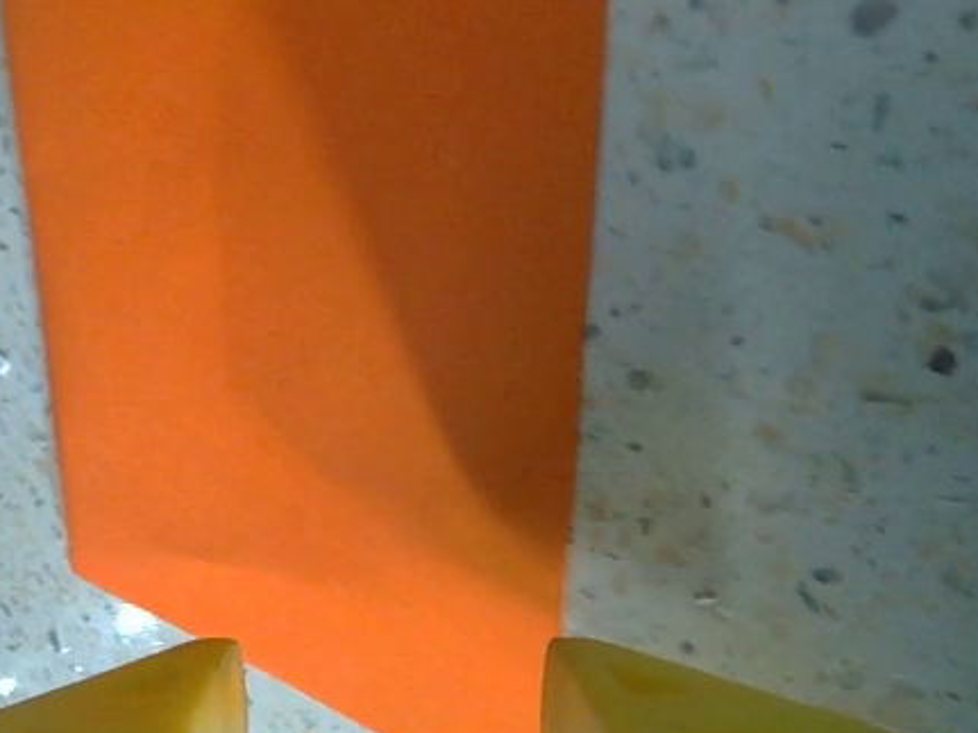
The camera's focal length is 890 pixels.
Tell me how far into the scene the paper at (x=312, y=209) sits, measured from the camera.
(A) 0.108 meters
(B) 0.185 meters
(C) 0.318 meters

A

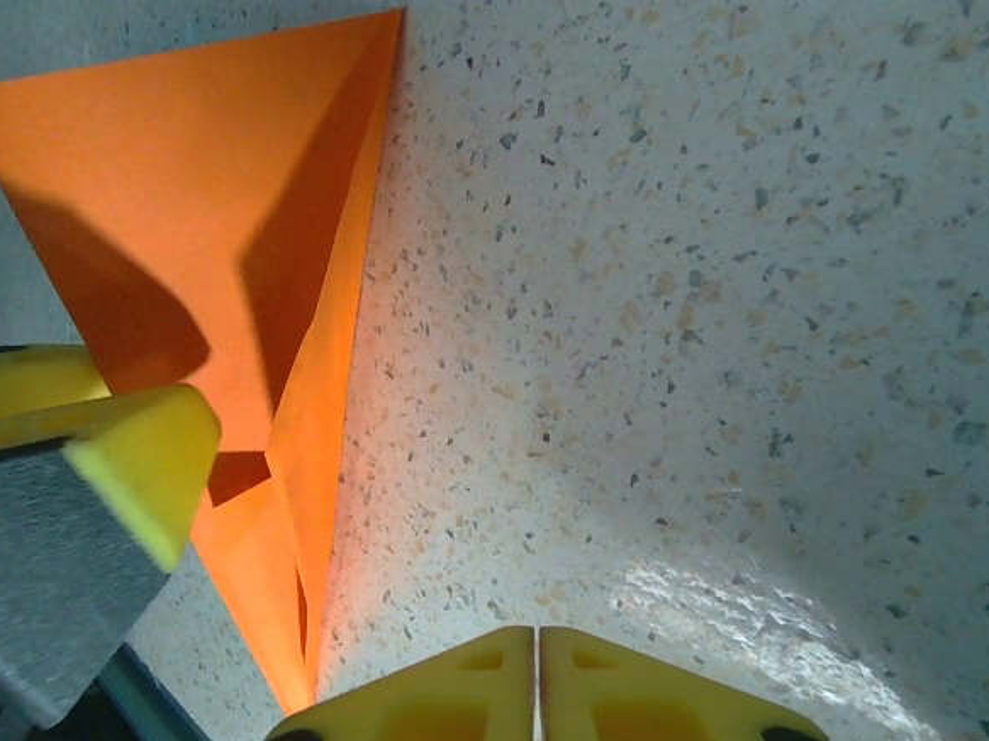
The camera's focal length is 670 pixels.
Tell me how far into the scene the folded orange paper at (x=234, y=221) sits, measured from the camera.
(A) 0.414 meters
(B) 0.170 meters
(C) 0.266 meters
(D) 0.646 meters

B

